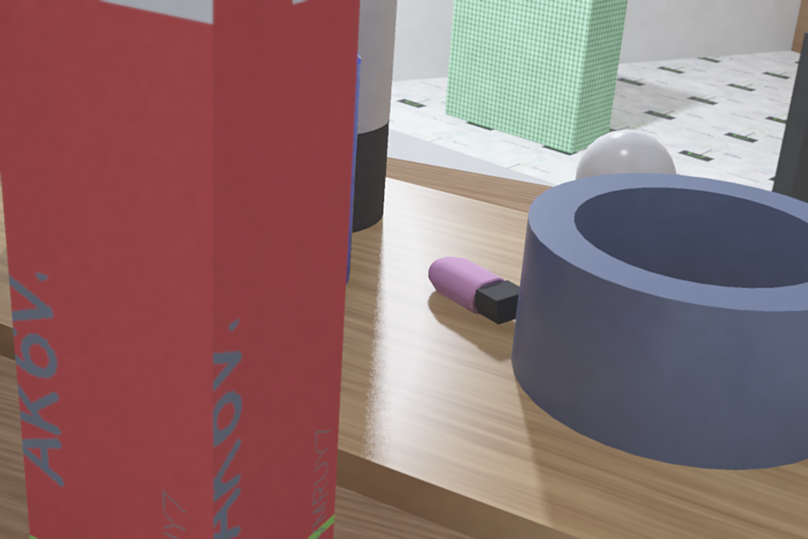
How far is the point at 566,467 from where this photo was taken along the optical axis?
0.309m

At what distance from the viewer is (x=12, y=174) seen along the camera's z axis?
0.188 m

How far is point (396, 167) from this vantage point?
0.556 metres

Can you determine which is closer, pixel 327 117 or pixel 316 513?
pixel 327 117

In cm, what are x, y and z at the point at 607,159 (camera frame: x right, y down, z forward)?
(8.4, -4.5, 47.8)

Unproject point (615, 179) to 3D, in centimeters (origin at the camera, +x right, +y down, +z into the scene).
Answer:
(6.9, -2.9, 37.8)

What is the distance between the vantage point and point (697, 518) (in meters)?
0.292

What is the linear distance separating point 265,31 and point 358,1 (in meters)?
0.026

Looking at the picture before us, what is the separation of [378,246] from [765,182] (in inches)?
102.98

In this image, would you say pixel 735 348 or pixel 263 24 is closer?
pixel 263 24

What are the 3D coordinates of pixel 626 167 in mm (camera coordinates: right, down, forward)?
(91, -42, 474)

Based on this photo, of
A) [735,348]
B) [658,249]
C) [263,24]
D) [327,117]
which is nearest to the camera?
[263,24]

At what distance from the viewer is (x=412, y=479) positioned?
301 millimetres

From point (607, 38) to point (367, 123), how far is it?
8.559 feet

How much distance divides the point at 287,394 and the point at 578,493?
12.2 centimetres

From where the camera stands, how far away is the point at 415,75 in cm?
354.4

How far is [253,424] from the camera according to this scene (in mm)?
195

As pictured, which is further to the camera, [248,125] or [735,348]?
[735,348]

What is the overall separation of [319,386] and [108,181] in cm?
5.7

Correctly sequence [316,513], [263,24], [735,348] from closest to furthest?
[263,24], [316,513], [735,348]

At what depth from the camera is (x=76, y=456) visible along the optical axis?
0.205 m

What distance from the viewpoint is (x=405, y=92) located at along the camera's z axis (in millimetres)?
3415

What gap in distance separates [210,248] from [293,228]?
0.021 m
